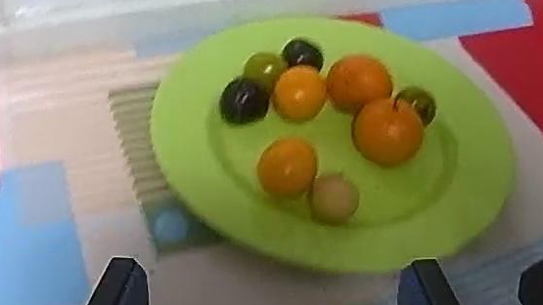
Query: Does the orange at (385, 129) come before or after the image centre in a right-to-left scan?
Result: before
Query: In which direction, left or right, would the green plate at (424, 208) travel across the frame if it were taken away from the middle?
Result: right
